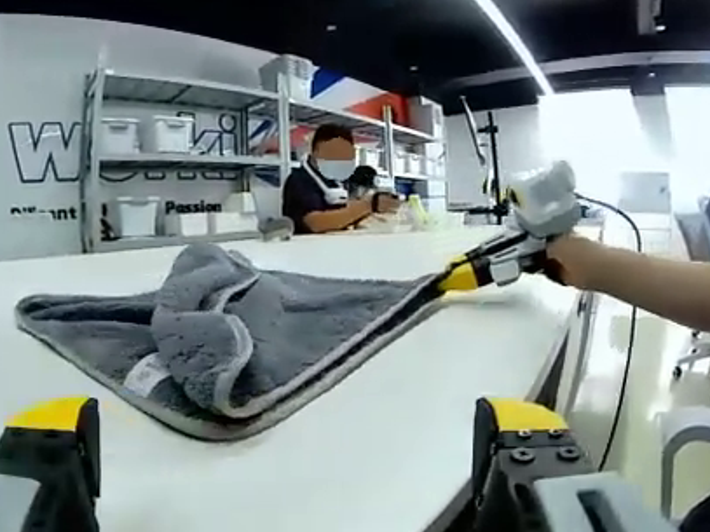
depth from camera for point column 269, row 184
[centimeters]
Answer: around 372 cm
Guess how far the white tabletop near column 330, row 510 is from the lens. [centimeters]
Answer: around 13 cm
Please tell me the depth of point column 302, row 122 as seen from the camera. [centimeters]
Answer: around 397 cm
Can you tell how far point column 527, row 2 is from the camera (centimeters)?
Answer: around 300 cm
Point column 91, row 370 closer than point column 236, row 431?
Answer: no
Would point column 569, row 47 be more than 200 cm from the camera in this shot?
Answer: yes
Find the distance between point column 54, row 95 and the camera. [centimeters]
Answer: around 196 cm
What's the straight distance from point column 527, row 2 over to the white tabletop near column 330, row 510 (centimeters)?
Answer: around 460 cm
